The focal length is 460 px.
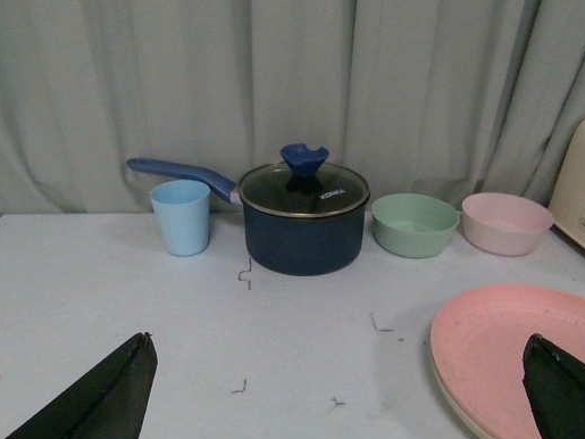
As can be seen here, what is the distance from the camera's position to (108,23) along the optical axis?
562mm

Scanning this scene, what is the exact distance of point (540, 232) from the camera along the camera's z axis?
23.45 inches

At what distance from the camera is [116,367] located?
8.3 centimetres

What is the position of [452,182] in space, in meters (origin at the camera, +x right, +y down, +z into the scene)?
(0.248, -0.056, 0.706)

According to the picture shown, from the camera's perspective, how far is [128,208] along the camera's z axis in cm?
71.2

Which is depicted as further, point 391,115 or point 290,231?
point 391,115

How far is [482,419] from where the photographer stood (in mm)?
345

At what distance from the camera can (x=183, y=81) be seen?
1.939 feet

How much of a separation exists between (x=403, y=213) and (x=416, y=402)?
34.0cm

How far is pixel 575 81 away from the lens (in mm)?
622

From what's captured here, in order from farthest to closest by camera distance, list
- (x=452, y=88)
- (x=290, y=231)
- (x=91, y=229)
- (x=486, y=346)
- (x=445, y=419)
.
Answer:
(x=91, y=229), (x=452, y=88), (x=290, y=231), (x=486, y=346), (x=445, y=419)

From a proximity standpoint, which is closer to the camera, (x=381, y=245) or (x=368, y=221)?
(x=381, y=245)

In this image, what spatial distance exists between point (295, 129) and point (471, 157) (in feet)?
0.87

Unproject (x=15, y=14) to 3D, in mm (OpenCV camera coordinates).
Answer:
(-334, -247, 551)

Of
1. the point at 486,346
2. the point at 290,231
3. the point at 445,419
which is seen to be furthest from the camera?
the point at 290,231

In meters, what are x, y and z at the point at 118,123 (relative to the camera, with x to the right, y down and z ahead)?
(-0.241, -0.132, 0.630)

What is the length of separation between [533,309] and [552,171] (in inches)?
11.44

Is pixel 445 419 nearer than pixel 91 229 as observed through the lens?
Yes

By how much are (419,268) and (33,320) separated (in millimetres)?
471

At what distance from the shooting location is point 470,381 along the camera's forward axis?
40.8cm

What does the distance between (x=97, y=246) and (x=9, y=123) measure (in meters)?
0.20

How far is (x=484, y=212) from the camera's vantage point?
689 millimetres

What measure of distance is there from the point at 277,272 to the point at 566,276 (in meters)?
0.37
